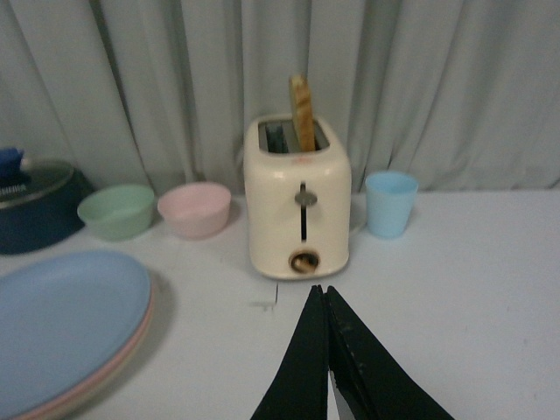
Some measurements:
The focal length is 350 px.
(1) Which half of the frame is the worse place to drop a tool that must not touch the part of the blue plate at pixel [73, 308], left or right?
Solution: left
(2) Numbering the items starting from the image's right edge, which gets number 1, the cream toaster at pixel [296, 188] or the light blue cup at pixel [394, 187]?
Solution: the light blue cup
(3) Sorting detections by x descending, would the blue plate at pixel [73, 308] come after or before an object sitting exactly at the image centre?
Solution: after
(4) Which direction word would mislead someone about where the light blue cup at pixel [394, 187] is relative to the cream toaster at pixel [296, 188], left or right?
Solution: left
